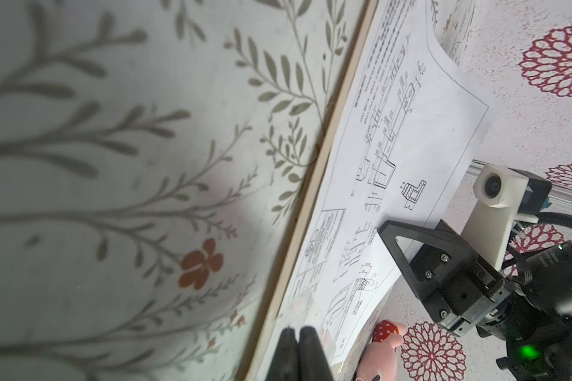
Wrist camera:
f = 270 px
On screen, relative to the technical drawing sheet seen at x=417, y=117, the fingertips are lower.
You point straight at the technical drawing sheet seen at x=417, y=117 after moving 9 centimeters to the right and 4 centimeters up.
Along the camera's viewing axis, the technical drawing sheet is 21 centimeters out.
